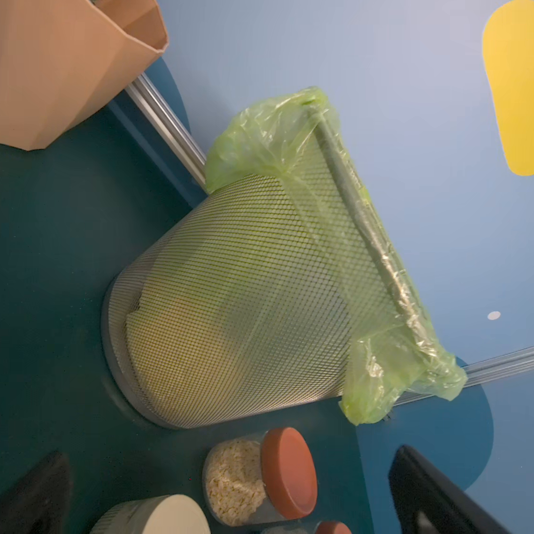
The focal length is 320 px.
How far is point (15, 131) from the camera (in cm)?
30.2
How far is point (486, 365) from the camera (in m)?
0.760
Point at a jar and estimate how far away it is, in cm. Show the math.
Location: (257, 473)
Opposite edges: (203, 484), (314, 470)
Apparent span = √((314 - 203)² + (484 - 470)²) = 112 px
Real span ≈ 12.1 cm
Distance from the camera = focal length × real span / apparent span = 320 × 12.1 / 112 = 34.6 cm
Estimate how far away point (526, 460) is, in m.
0.629
